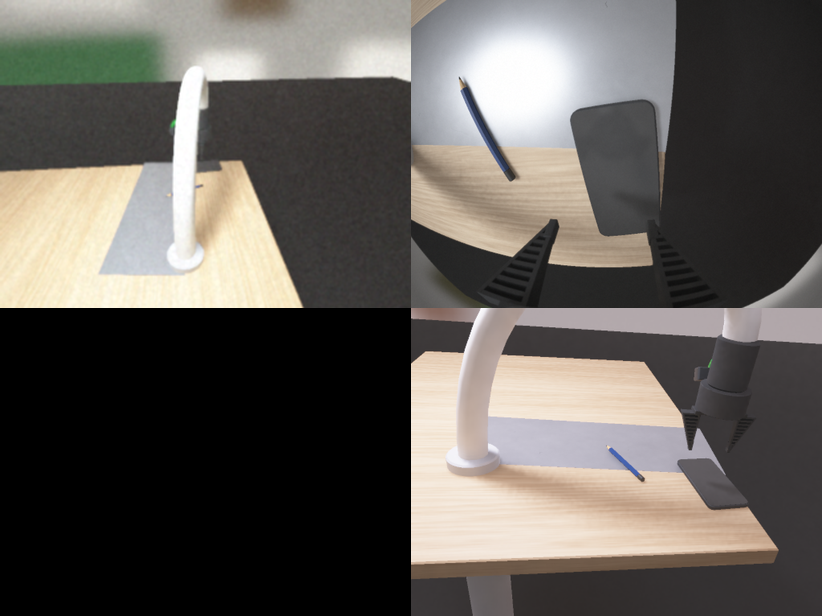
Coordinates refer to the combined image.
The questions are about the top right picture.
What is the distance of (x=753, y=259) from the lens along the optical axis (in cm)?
131.4

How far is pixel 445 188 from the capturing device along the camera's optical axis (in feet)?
0.653

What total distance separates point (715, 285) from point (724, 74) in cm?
221.3

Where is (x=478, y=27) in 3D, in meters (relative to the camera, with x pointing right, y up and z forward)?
(-0.147, 0.136, 0.115)

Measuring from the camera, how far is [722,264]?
128.0cm

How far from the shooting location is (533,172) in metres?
0.180

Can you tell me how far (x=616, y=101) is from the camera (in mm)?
151

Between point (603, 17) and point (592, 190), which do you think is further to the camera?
point (592, 190)

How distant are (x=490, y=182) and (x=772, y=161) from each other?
4.406 feet

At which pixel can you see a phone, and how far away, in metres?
(619, 164), 0.165 metres

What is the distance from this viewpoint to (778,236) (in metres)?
1.182

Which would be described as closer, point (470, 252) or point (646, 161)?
point (646, 161)

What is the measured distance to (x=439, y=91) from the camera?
0.140m

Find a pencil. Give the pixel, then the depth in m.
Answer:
[485, 132], 0.155 m

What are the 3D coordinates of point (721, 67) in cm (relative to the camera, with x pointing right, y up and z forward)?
(49.2, 40.4, 66.6)

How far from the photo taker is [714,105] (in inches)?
29.13

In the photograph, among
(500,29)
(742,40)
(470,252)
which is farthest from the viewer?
(470,252)

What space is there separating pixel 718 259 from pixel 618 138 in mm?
1715

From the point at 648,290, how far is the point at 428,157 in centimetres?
197.4
